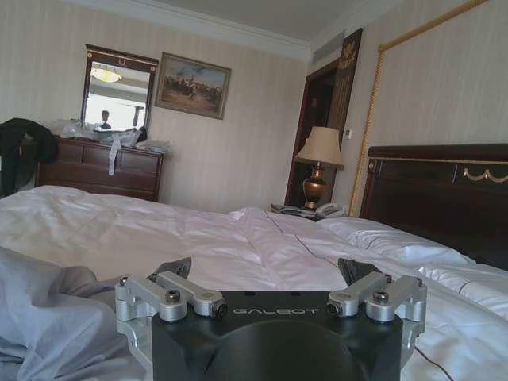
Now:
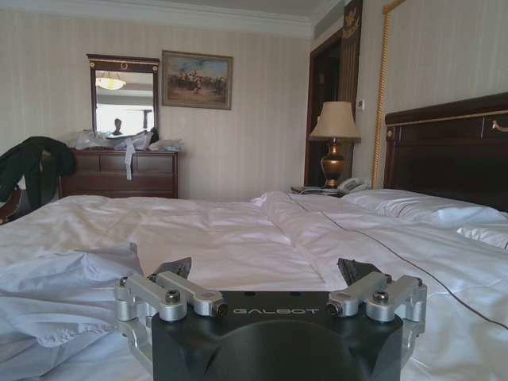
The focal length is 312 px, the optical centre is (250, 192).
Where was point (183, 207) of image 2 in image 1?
[161, 212]
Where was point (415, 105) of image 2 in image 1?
[397, 142]
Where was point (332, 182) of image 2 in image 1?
[311, 204]
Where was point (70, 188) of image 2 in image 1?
[47, 176]
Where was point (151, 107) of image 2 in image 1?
[143, 105]
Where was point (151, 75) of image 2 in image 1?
[148, 74]
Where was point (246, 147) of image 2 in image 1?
[233, 158]
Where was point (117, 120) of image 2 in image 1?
[105, 111]
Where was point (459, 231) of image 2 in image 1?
[420, 270]
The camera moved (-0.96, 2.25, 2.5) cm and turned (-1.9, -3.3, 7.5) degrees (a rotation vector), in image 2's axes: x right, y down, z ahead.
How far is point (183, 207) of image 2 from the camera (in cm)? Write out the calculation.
In image 1: (161, 212)
Lens distortion: small
With the camera's turn undone = (161, 212) rotated by (1.9, 3.3, -7.5) degrees = (183, 212)
Parallax in y = 212 - 207 = 5 px, too small to triangulate
Depth ≈ 164.6 cm
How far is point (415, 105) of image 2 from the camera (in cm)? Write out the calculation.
In image 1: (397, 142)
Lens distortion: small
With the camera's turn undone = (397, 142) rotated by (1.9, 3.3, -7.5) degrees = (412, 109)
Parallax in y = 109 - 105 = 4 px, too small to triangulate
Depth ≈ 202.6 cm
